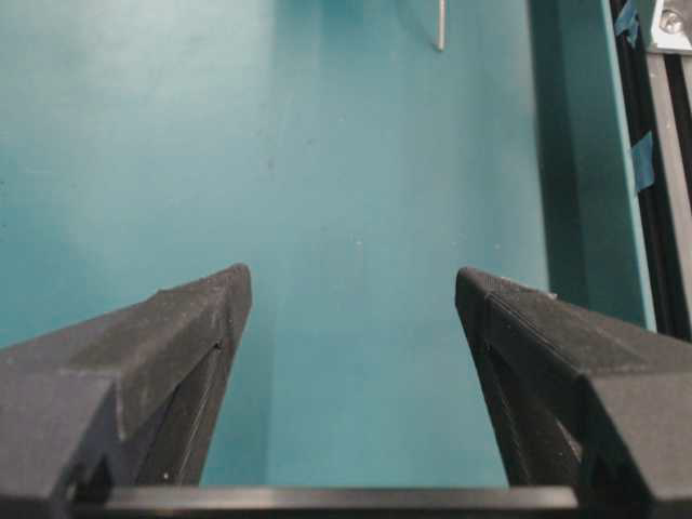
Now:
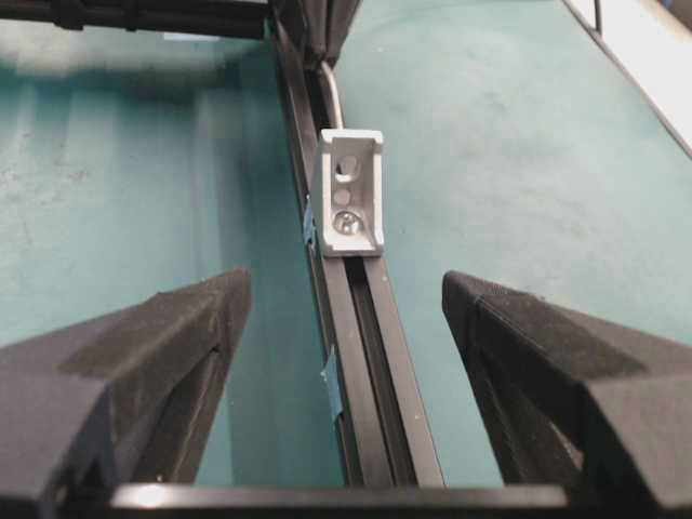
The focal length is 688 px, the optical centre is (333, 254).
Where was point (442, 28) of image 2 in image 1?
out of view
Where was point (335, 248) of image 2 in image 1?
[659, 45]
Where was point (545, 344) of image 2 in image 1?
on the gripper
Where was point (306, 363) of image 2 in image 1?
[603, 140]
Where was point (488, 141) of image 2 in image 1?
out of view
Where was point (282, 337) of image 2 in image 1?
[583, 116]
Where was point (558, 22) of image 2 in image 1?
out of view
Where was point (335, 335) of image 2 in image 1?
[655, 123]
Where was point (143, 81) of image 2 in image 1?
out of view
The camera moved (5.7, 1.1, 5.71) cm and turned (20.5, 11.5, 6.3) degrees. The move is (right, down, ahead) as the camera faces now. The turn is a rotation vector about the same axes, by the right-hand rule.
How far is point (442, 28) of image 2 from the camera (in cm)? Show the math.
Match in image 1: out of view, so can't triangulate
Depth ≈ 40.1 cm
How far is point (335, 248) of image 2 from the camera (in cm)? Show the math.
Match in image 1: (659, 45)
Lens distortion: small
Without the rotation = (659, 45) rotated by (-20.5, -11.5, -6.3) degrees = (482, 279)
Parallax in x = 482 − 335 = 147 px
Pixels from centre = 482 − 333 = 149 px
Depth = (focal length × move right − pixels from centre × move ahead) ÷ parallax = (688 × 5.7 − 149 × 5.71) ÷ 147 = (3921.6 − 850.79) ÷ 147 = 3070.81 ÷ 147 = 20.9 cm
